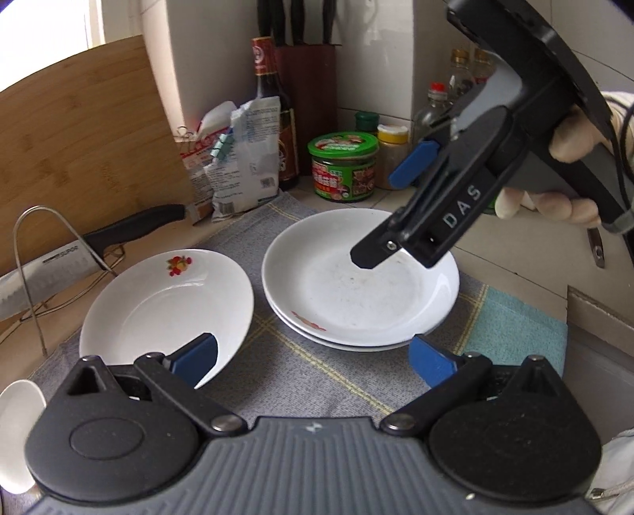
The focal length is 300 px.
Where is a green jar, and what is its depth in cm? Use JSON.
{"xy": [344, 159], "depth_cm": 37.7}
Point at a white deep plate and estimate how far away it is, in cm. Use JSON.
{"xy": [300, 331], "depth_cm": 21.8}
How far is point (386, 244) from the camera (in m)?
0.16
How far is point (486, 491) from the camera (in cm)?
3.4
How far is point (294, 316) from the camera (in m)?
0.23
